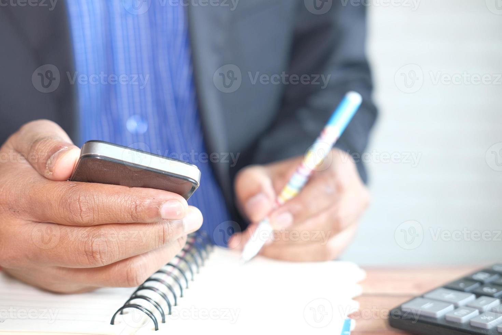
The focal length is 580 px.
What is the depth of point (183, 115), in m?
0.479
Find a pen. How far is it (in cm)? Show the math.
Location: (305, 168)
Edges: (242, 262), (357, 93)
Size in pixels = √((357 − 242)² + (262 − 93)²) = 204 px
True size ≈ 13.4 cm
Depth = focal length × true size / size in pixels = 580 × 13.4 / 204 = 38.1 cm
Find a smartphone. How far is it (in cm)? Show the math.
Location: (134, 169)
Edges: (78, 159), (199, 179)
Size in pixels = √((199 − 78)² + (179 − 159)²) = 123 px
True size ≈ 5.4 cm
Depth = focal length × true size / size in pixels = 580 × 5.4 / 123 = 25.5 cm
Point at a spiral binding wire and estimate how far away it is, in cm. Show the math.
Location: (190, 259)
Edges: (114, 323), (209, 237)
Size in pixels = √((209 − 114)² + (323 − 237)²) = 128 px
True size ≈ 7.4 cm
Depth = focal length × true size / size in pixels = 580 × 7.4 / 128 = 33.5 cm
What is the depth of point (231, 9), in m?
0.481
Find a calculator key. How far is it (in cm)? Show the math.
Location: (427, 307)
Edges: (401, 305), (452, 309)
Size in pixels = √((452 − 401)² + (309 − 305)²) = 51 px
True size ≈ 2.5 cm
Depth = focal length × true size / size in pixels = 580 × 2.5 / 51 = 28.4 cm
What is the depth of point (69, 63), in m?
0.404
